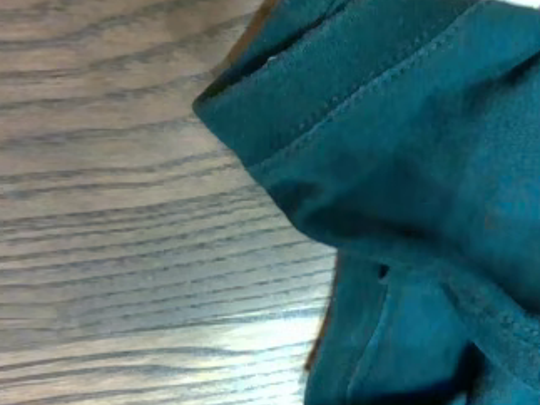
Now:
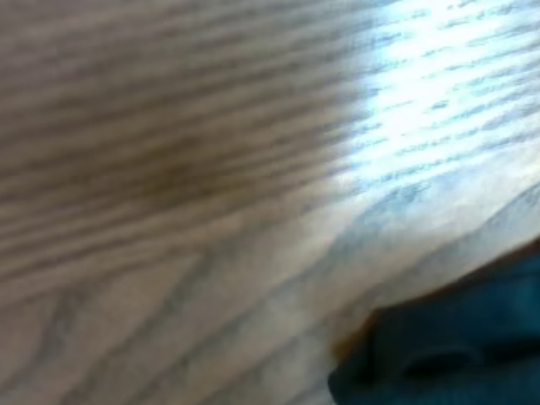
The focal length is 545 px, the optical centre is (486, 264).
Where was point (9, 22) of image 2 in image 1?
out of view
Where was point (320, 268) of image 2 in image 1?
out of view
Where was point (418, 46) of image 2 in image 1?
out of view
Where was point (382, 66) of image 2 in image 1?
out of view
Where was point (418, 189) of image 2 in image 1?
out of view
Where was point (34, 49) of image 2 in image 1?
out of view
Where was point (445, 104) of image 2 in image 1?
out of view
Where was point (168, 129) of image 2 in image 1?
out of view
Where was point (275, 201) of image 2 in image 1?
out of view
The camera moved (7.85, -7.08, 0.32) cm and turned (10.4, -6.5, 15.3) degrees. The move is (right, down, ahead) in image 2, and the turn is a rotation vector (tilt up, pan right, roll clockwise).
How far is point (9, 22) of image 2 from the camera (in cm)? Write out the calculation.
Same point in image 1: out of view, so can't triangulate
Estimated depth: about 11.2 cm
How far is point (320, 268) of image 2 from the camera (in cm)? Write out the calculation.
Same point in image 1: out of view, so can't triangulate
Estimated depth: about 14.4 cm
